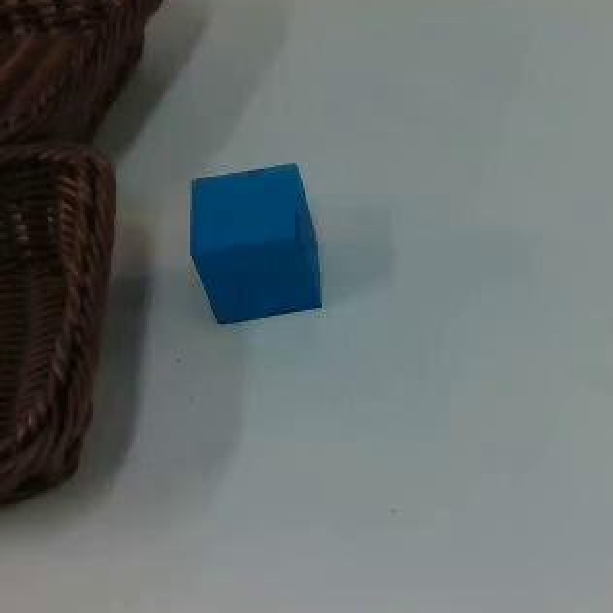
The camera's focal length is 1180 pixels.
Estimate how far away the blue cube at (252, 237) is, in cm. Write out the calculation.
Actual size ≈ 6.7 cm
Edges: (242, 172), (265, 316)
Size in the image = √((265 - 242)² + (316 - 172)²) = 146 px
Distance from the camera = focal length · actual size / size in the image = 1180 · 6.7 / 146 = 54.2 cm
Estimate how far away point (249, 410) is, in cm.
52.4
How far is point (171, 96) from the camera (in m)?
0.684
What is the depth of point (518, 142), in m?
0.625
